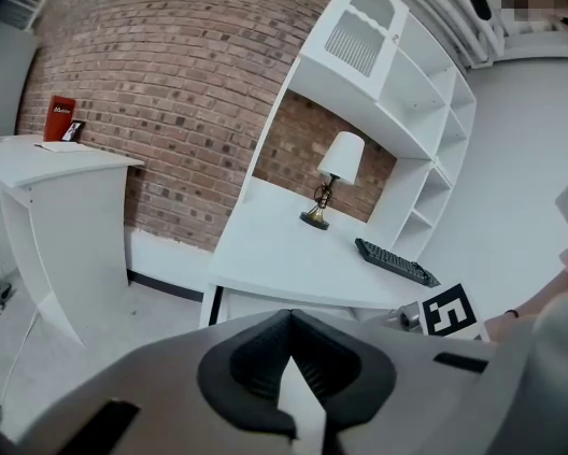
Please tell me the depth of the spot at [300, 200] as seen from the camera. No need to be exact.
Around 78cm
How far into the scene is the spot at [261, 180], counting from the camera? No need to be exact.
Around 79cm
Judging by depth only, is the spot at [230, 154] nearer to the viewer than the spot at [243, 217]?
No
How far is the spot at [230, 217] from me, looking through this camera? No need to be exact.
Around 38cm
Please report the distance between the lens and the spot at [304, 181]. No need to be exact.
Around 82cm
